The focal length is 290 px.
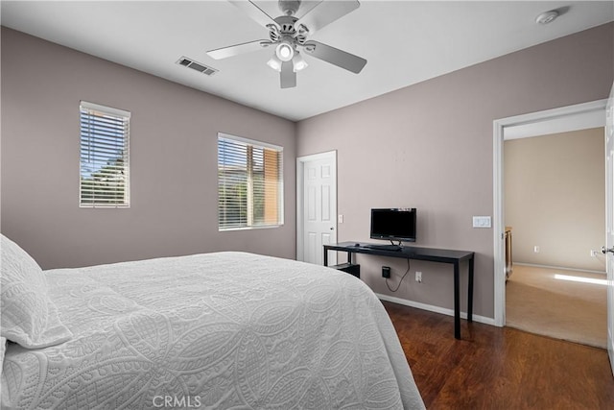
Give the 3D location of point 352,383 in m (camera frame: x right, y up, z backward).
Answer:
(0.19, -0.74, -1.20)

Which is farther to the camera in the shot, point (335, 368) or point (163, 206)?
point (163, 206)

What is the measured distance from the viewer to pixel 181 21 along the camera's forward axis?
2.39m

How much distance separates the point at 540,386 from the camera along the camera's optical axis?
1926 millimetres

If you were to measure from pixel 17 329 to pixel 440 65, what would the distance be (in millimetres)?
3727

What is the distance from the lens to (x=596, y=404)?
5.72 feet

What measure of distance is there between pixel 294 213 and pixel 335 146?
4.42 ft

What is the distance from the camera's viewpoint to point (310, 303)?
1.24m

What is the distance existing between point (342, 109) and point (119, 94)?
2.86m

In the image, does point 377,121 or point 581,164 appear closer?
point 377,121

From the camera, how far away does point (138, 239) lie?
10.3 ft

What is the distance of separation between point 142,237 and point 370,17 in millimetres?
3108

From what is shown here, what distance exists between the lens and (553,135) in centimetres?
583

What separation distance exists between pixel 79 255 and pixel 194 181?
140 centimetres

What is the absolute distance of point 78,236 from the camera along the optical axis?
2.76m

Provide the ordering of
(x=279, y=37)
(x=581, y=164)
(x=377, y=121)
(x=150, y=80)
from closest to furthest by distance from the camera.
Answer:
1. (x=279, y=37)
2. (x=150, y=80)
3. (x=377, y=121)
4. (x=581, y=164)

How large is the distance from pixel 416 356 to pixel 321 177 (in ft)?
9.86

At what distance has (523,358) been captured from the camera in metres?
2.29

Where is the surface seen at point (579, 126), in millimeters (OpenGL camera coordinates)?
(4933, 1422, -5211)

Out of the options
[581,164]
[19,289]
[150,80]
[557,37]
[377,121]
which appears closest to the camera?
[19,289]

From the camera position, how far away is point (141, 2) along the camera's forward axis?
2174mm

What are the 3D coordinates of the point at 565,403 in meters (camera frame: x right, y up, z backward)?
(1.58, -1.21, -1.76)

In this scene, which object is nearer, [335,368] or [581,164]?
[335,368]
